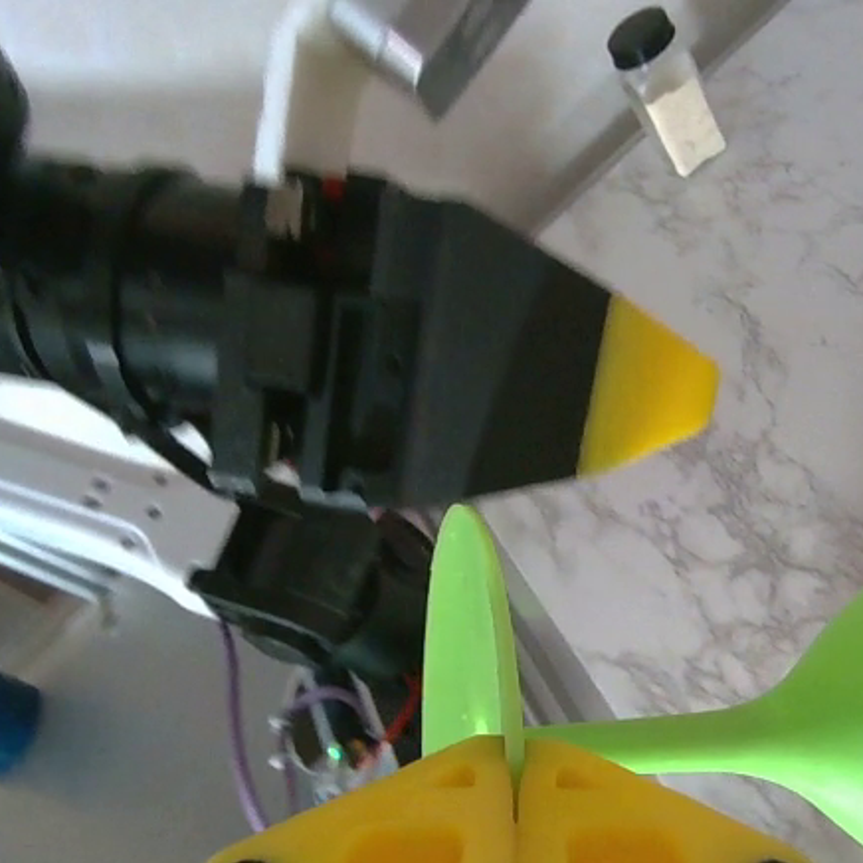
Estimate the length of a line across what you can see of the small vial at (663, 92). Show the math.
Real size ≈ 4.5 cm
Opposite edges: (634, 107), (698, 76)
Size in the image = sqrt((698 - 634)^2 + (107 - 76)^2) = 71 px
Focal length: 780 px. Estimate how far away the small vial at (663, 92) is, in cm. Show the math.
Depth = focal length * real size / size in the image = 780 * 4.5 / 71 = 49.4 cm
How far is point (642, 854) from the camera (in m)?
0.071
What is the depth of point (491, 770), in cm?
8.1
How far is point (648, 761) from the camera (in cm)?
11.9
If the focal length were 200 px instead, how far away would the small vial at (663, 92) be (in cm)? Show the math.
Depth = focal length * real size / size in the image = 200 * 4.5 / 71 = 12.7 cm
